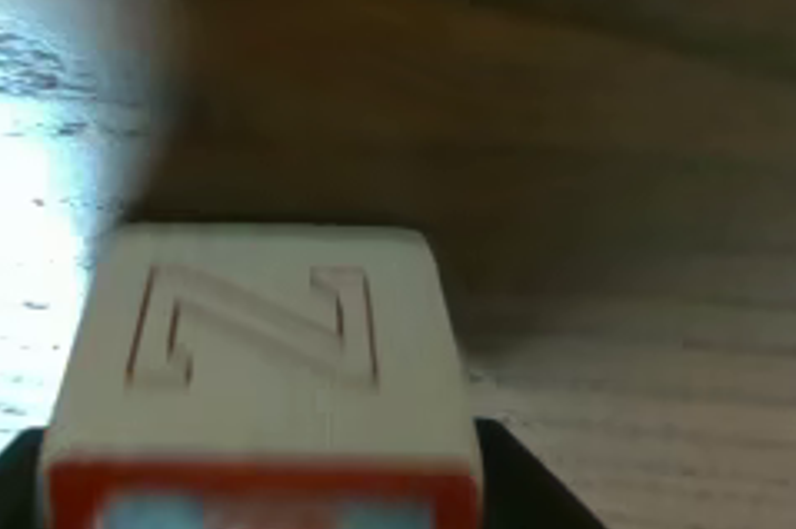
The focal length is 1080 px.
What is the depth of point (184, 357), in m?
0.085
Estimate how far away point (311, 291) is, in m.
0.092
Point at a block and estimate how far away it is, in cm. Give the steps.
Location: (261, 447)
Edge pixels: (44, 470), (477, 470)
Apparent size = 477 − 44 = 433 px
Physical size ≈ 3.0 cm
Distance from the camera = focal length × physical size / apparent size = 1080 × 3.0 / 433 = 7.5 cm
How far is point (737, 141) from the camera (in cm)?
9.5
